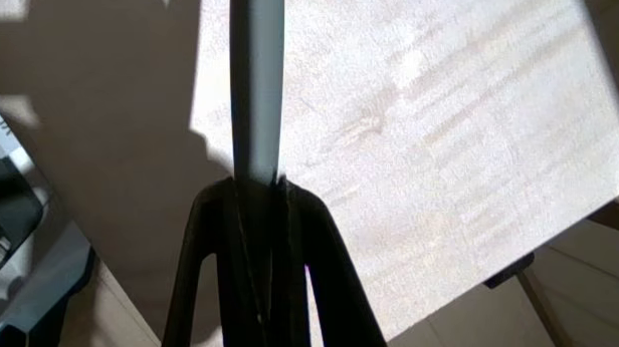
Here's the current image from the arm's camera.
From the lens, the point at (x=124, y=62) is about 22.2 centimetres away.
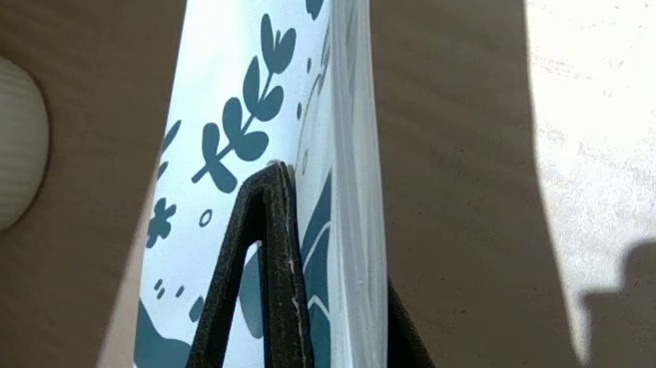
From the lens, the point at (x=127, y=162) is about 27.7 centimetres away.
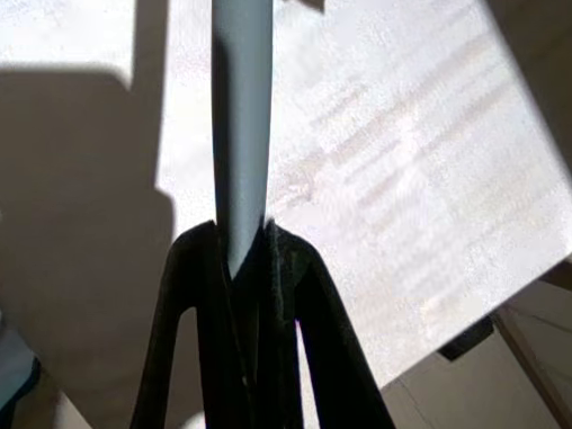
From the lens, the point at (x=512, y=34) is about 28.5 centimetres away.
